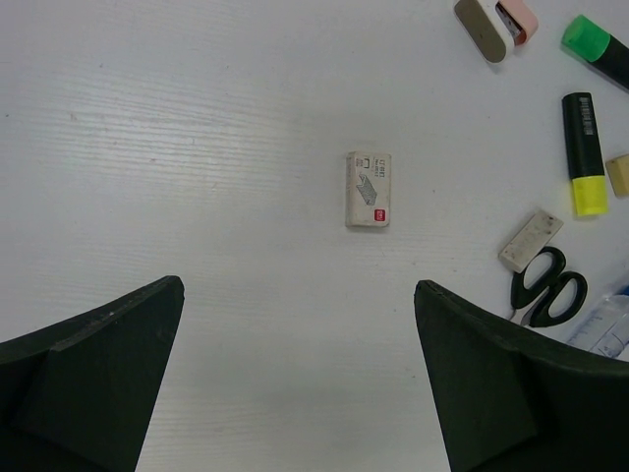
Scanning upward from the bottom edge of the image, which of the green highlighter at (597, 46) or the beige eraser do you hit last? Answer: The green highlighter
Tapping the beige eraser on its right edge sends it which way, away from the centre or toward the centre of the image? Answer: Toward the centre
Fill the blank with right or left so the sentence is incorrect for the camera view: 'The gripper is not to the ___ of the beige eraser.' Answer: Left
